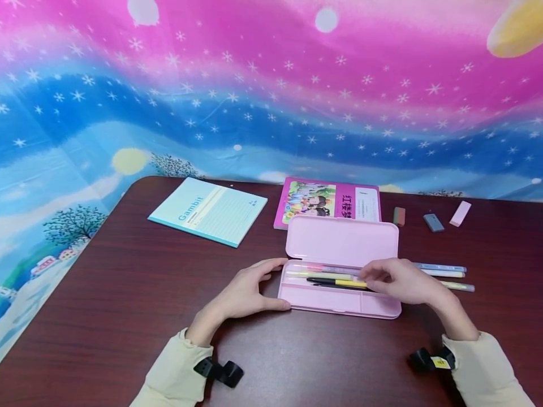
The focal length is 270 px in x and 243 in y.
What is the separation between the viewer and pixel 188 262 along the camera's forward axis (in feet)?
1.68

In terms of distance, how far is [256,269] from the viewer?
0.43 m

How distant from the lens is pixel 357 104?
40.9cm

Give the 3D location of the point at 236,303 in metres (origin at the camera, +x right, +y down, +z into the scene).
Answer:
(-0.049, 0.158, 0.391)

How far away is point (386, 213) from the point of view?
61.3 cm

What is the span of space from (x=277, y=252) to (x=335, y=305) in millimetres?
150

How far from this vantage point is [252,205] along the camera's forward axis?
1.953ft

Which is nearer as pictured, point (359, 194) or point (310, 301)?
point (310, 301)

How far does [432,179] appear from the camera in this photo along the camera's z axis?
57.0 centimetres

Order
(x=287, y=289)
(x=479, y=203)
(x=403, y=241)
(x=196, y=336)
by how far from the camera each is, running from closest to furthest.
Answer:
1. (x=196, y=336)
2. (x=287, y=289)
3. (x=403, y=241)
4. (x=479, y=203)

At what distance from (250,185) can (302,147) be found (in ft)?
0.59

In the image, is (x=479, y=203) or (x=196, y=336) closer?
(x=196, y=336)

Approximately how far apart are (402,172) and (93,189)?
0.64 metres

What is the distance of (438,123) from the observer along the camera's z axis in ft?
1.35

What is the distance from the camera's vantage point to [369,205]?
0.57m

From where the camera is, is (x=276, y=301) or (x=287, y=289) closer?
(x=276, y=301)

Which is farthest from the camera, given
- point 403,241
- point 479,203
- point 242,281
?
point 479,203

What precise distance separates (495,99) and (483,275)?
32.7 centimetres

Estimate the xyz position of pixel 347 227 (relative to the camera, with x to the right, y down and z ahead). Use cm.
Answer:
(13.9, 4.9, 48.6)

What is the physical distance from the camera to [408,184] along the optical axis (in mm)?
592

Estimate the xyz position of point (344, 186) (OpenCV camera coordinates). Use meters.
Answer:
(0.170, -0.043, 0.611)

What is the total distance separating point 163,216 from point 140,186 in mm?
135

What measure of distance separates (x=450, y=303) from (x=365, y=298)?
0.14 metres
